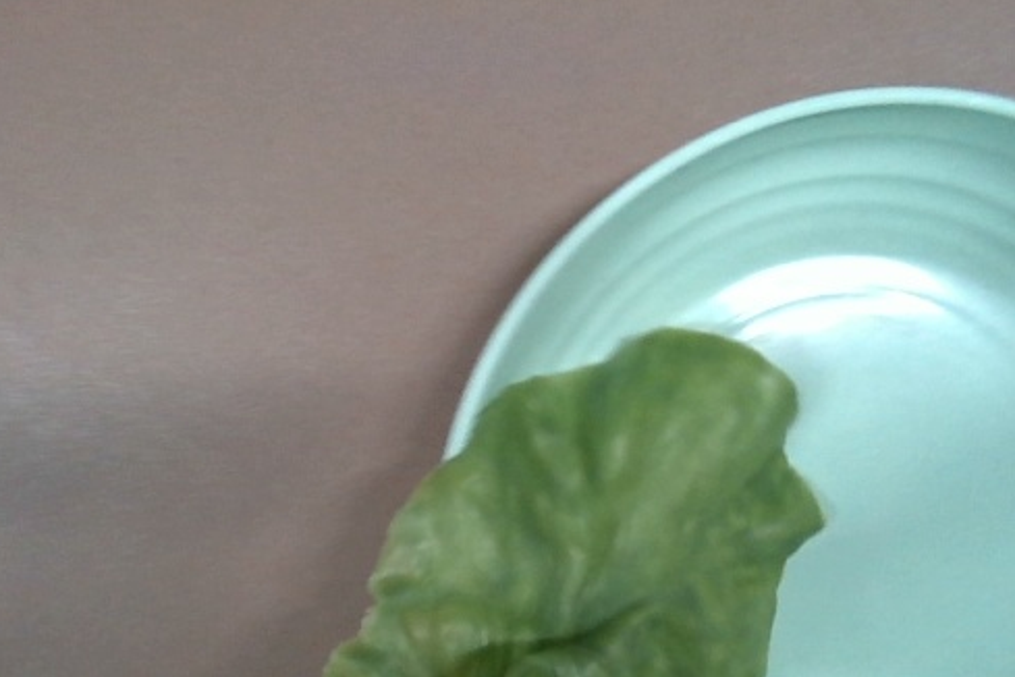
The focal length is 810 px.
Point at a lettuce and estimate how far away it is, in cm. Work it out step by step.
Position in the image: (592, 555)
Endpoints: (371, 596), (819, 519)
Span in pixels = sqrt((819 - 371)^2 + (596 - 519)^2) = 455 px
True span: about 9.9 cm
Distance from the camera = focal length * true span / span in pixels = 810 * 9.9 / 455 = 17.6 cm
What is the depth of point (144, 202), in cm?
18.2
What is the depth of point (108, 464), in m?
0.191
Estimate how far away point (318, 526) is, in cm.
19.6
